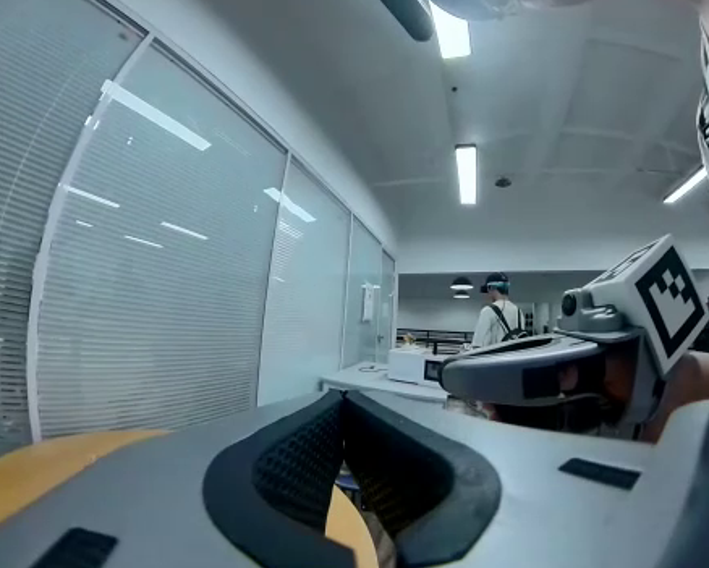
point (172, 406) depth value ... 0.9 m.
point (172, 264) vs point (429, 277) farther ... Point (429, 277).
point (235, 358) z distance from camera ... 1.3 m.
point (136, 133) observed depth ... 0.7 m.
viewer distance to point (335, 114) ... 2.3 m.
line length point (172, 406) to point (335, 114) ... 2.8 m.
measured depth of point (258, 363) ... 1.4 m.
